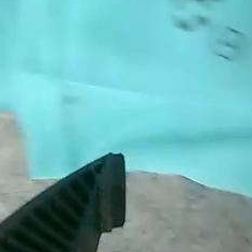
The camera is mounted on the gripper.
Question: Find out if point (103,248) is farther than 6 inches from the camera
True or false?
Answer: true

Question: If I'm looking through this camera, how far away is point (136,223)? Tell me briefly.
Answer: The estimated depth of point (136,223) from the camera is 9.7 inches.

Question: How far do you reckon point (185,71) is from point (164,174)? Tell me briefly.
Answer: Taking depth into account, point (185,71) and point (164,174) are 2.1 inches apart.

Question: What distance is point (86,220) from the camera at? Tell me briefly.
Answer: The range from the camera to point (86,220) is 4.3 inches.

